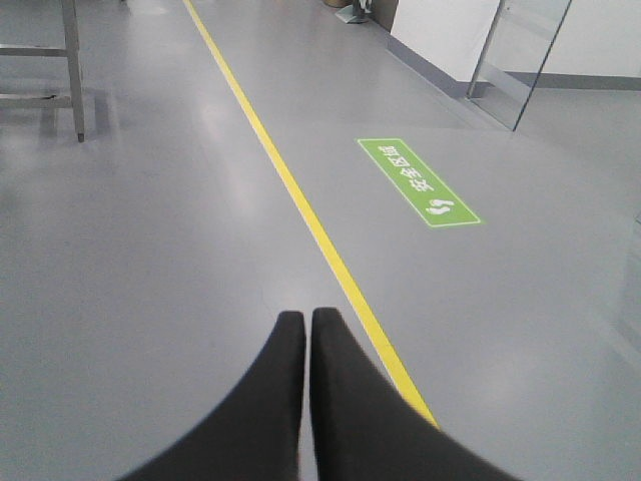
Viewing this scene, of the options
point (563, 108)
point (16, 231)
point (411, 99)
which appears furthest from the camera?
point (563, 108)

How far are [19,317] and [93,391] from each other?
32.5 cm

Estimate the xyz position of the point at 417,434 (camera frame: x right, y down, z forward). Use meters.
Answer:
(0.015, 0.030, 0.069)

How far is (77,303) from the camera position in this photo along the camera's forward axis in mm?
1384

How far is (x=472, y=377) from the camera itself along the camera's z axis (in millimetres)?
1394

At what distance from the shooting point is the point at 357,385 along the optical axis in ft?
0.271

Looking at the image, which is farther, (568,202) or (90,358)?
(568,202)

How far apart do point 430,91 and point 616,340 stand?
6.992ft

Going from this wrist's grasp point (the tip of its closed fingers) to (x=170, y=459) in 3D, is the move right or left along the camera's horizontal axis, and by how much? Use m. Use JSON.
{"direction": "left", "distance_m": 0.017}

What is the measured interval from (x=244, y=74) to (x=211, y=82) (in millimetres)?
270

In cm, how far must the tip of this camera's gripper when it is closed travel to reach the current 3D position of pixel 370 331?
139.8

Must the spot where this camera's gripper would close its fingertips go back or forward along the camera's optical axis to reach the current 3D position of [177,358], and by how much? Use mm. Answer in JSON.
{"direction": "forward", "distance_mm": 1166}

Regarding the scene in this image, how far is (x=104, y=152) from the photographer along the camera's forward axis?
6.700ft

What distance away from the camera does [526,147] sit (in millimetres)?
2835

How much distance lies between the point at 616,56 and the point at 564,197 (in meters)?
2.141

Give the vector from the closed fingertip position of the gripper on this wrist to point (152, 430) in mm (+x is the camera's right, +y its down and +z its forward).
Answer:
(-351, 447, 1001)

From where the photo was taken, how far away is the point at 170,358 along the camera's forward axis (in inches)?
50.51

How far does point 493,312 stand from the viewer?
163.2 centimetres

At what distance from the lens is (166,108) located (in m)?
2.470

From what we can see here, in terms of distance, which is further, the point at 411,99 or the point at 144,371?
the point at 411,99

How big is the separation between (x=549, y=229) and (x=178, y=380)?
165.6cm

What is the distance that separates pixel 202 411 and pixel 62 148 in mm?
1349

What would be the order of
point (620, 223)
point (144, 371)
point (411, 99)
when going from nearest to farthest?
point (144, 371), point (620, 223), point (411, 99)

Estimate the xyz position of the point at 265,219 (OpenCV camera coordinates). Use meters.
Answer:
(-0.159, 0.005, 1.840)

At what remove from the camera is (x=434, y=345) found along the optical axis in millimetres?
1468

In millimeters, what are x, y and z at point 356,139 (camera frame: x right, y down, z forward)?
(244, -407, 2544)

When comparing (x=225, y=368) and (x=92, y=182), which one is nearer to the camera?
(x=225, y=368)
